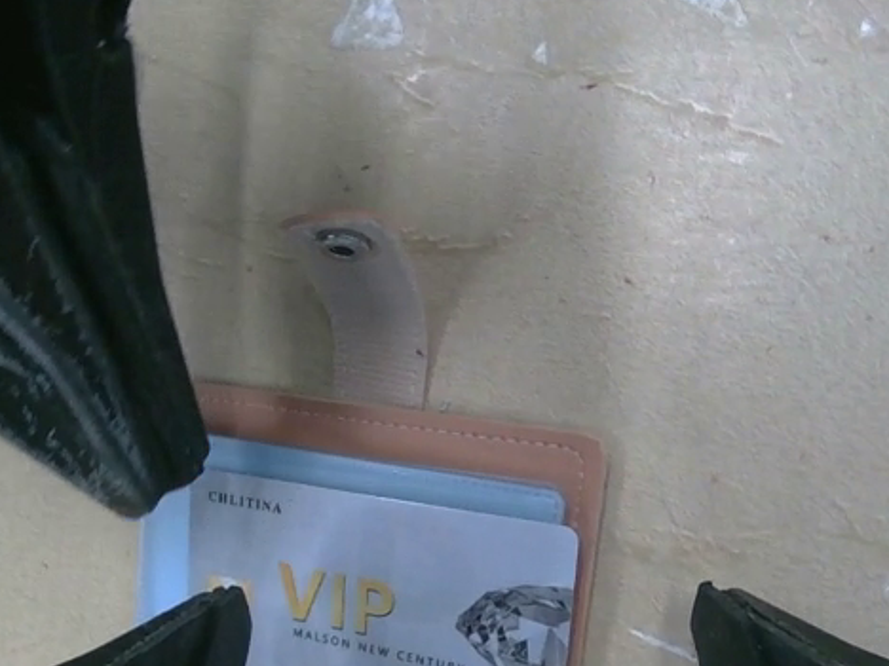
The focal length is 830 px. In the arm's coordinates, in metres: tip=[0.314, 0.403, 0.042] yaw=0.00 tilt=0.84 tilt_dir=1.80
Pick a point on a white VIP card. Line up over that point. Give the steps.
White VIP card: at (409, 594)
Where the gripper would land: (488, 561)
Gap right in the picture ≈ -0.017 m
Gap up in the picture ≈ -0.008 m
Picture right, in the arm's axes = (cos(yaw), sin(yaw)) = (cos(0.00), sin(0.00)) = (1.000, 0.000)
Picture up, in the arm's axes = (-sin(yaw), cos(yaw)) = (0.000, 1.000)
Move = gap right × picture right + gap up × picture up = -0.017 × (1.000, 0.000) + (-0.008) × (0.000, 1.000) = (-0.017, -0.008) m
New position = tip + move = (0.314, 0.403) + (-0.017, -0.008) = (0.297, 0.395) m
Distance to move = √((-0.017)² + (-0.008)²) = 0.019 m
Lined up before the move (within 0.02 m)? 0.019 < 0.02, so yes
